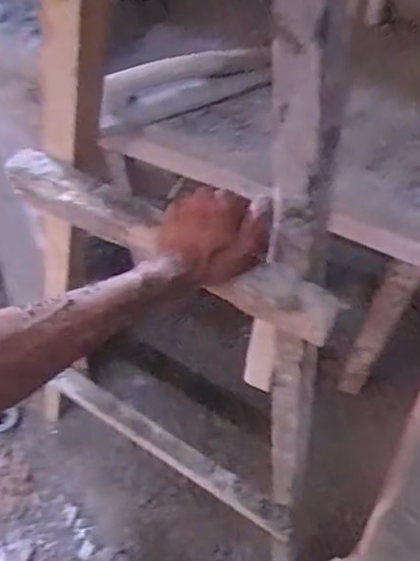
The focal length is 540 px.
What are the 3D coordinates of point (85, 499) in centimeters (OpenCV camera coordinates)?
(-35.1, 61.9, 151.6)

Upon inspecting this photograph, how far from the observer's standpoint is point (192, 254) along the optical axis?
57.1cm

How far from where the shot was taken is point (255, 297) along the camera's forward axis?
0.576m

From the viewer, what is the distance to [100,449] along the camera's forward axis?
1.564 metres

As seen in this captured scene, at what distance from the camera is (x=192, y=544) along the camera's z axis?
1.444 meters

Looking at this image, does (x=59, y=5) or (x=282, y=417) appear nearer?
(x=59, y=5)

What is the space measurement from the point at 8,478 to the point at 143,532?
1.386 feet

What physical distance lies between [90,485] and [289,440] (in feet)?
2.976

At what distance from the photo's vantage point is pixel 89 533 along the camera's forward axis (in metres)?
1.482

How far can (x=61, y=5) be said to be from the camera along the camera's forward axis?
0.529 m

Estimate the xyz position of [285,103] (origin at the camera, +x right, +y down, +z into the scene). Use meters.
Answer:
(0.065, -0.150, 0.468)

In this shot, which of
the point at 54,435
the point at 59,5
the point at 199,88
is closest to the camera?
the point at 59,5

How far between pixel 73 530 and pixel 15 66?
1189 mm

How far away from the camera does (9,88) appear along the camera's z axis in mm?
1149

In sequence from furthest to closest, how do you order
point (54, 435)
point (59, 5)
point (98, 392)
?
point (54, 435), point (98, 392), point (59, 5)

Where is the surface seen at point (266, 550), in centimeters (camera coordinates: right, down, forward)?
(14.9, 71.0, 140.3)

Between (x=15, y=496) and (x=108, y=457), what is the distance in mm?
285

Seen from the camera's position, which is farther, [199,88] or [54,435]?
[54,435]

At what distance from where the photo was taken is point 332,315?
1.829ft

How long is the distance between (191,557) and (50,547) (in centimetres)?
39.2

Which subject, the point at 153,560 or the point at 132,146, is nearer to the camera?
the point at 132,146

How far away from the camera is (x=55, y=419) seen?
160.3 cm

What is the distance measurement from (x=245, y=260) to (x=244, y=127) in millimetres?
577
